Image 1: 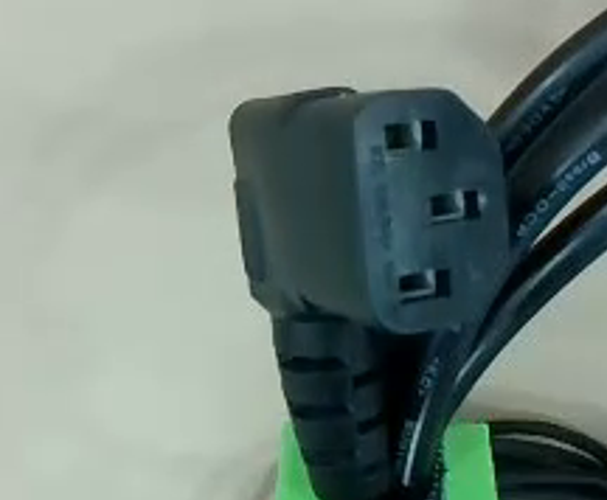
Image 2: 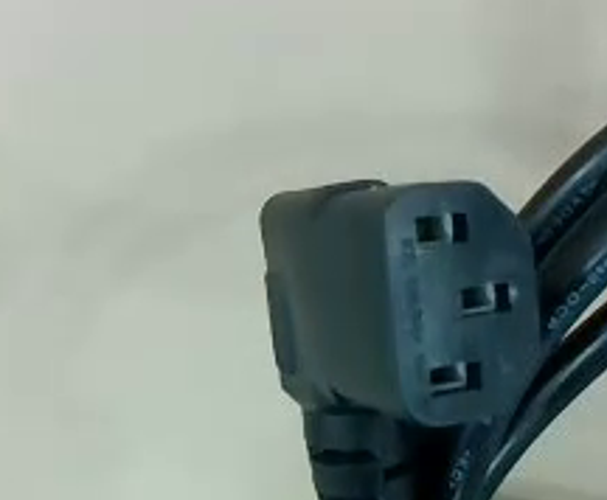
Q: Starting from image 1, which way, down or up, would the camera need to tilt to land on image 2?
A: Up
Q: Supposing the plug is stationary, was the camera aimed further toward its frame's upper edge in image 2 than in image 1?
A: Yes
